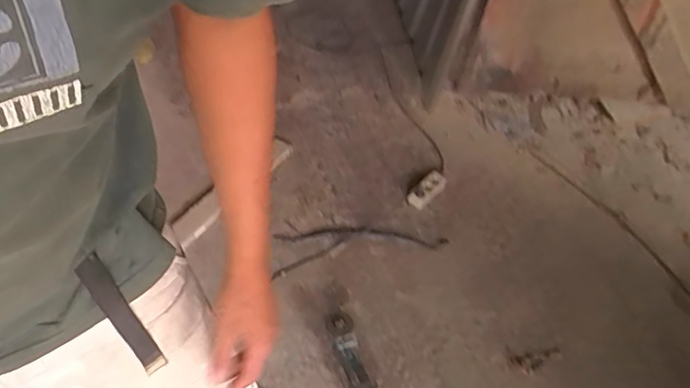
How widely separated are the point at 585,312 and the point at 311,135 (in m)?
1.188

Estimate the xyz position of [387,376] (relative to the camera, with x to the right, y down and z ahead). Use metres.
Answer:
(0.118, 0.514, 1.409)

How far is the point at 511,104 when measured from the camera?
2.370 m

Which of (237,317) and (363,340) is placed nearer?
(237,317)

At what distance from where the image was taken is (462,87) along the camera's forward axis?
7.506ft

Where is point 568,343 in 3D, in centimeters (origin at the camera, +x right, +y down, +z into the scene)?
(65.0, 44.0, 150.3)

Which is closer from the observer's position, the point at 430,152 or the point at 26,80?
the point at 26,80

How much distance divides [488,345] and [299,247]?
66.7cm

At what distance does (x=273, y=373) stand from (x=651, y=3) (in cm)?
195.6

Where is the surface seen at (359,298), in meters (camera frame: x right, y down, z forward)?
(0.043, 0.322, 1.553)

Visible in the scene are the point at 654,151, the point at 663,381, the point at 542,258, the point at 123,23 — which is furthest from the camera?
the point at 654,151

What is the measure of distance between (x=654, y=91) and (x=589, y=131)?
370mm

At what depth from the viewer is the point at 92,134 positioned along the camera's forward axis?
0.313m

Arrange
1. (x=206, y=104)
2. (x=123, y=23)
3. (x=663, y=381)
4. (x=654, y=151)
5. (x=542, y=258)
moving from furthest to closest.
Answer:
1. (x=654, y=151)
2. (x=542, y=258)
3. (x=663, y=381)
4. (x=206, y=104)
5. (x=123, y=23)

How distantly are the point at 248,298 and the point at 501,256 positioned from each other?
1361 mm

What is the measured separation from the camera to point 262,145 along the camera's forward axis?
1.585ft

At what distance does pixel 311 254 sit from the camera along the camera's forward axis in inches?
66.56

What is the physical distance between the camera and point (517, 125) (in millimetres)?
2307

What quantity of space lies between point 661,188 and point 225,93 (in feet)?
7.924

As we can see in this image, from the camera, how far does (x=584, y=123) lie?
2352 millimetres

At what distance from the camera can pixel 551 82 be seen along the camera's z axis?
2.388 m

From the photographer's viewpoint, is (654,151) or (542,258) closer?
(542,258)

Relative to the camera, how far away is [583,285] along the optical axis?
1.647 metres
